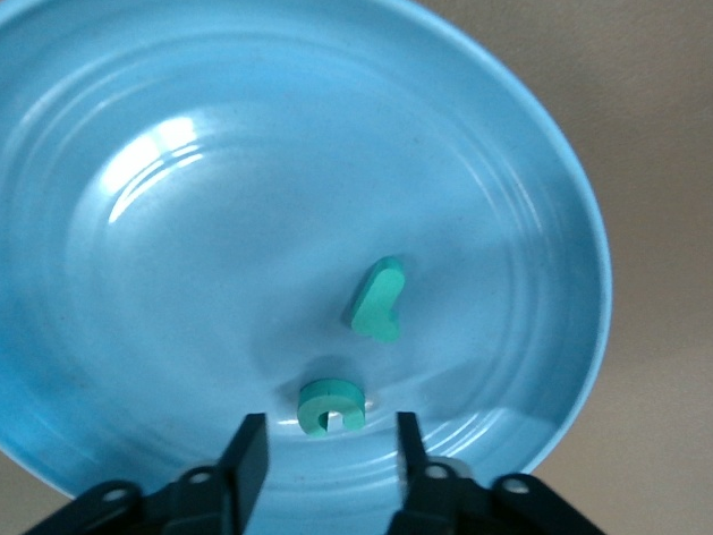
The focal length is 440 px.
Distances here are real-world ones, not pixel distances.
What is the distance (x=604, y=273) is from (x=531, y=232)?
0.070ft

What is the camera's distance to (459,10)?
0.352 ft

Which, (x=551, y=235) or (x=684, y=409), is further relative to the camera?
(x=684, y=409)

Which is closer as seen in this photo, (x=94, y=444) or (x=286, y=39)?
(x=286, y=39)

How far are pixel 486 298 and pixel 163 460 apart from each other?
0.453 feet

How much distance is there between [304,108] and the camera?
0.112 metres

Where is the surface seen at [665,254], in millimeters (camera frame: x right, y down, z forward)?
(98, -4, 137)

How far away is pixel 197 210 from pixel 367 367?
76 mm

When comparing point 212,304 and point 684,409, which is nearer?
point 212,304

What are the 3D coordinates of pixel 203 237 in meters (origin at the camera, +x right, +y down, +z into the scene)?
(-0.046, -0.009, 0.131)

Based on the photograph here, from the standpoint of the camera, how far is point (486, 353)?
0.147 metres

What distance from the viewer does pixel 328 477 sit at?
0.176 m

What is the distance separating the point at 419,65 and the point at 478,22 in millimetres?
24

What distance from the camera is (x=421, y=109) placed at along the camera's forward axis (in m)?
0.109

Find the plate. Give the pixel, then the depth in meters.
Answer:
(163, 219), 0.128 meters

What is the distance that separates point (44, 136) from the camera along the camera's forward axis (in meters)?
0.114

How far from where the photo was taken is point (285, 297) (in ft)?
0.460

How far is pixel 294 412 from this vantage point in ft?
0.535
